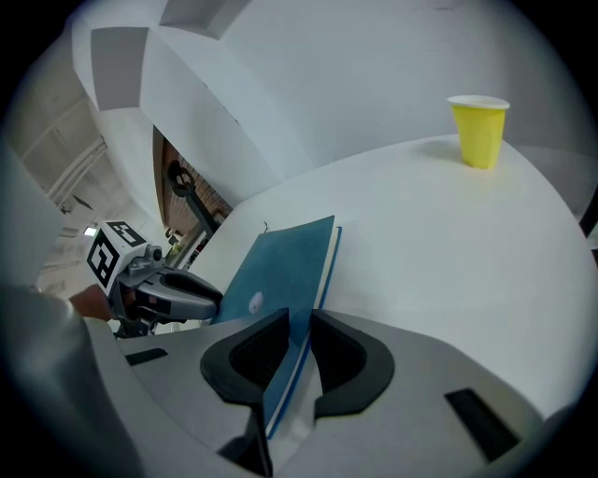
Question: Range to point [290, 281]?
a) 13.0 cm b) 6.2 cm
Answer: a)

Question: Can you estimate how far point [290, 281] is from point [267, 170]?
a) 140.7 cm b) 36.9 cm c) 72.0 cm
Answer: b)

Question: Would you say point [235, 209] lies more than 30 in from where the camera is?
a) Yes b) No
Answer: b)

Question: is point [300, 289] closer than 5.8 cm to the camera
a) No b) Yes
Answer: a)

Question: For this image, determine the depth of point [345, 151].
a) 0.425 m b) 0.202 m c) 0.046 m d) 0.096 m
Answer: a)

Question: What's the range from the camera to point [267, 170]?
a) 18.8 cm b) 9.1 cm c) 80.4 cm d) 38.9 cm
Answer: d)

